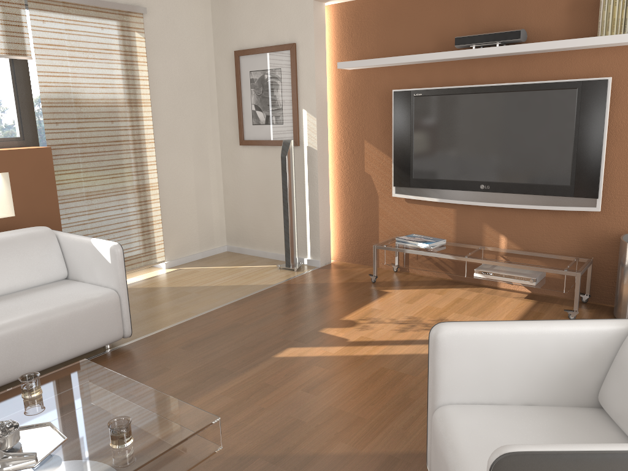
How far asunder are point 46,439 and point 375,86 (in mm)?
3676

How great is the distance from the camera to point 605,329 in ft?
5.99

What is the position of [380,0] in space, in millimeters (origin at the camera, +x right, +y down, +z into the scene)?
(544, -1923, 4447)

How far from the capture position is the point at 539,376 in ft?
6.12

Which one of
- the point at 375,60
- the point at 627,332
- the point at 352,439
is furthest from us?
the point at 375,60

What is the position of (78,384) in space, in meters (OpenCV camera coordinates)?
(-0.99, 0.63, 2.28)

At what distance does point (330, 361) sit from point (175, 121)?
2980 mm

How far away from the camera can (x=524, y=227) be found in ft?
13.4

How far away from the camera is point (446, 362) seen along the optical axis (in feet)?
6.12

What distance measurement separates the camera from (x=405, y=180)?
452cm

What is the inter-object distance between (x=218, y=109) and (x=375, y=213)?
1.94 metres

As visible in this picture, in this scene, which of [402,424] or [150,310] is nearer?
[402,424]

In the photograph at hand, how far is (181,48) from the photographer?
5.02 m

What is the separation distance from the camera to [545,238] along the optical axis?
13.2 ft

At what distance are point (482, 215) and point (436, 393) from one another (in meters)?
2.64

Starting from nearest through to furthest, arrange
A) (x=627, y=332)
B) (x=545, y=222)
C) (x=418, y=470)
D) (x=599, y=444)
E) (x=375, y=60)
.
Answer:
(x=599, y=444)
(x=627, y=332)
(x=418, y=470)
(x=545, y=222)
(x=375, y=60)

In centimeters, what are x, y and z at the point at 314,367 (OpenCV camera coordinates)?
(0, 74, 303)

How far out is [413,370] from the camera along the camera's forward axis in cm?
297

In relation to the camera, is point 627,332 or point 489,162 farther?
point 489,162

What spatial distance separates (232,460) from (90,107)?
322 centimetres

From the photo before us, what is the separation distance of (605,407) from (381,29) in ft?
11.6

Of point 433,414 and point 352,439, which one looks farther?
point 352,439

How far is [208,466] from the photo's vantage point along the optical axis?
2.20 m
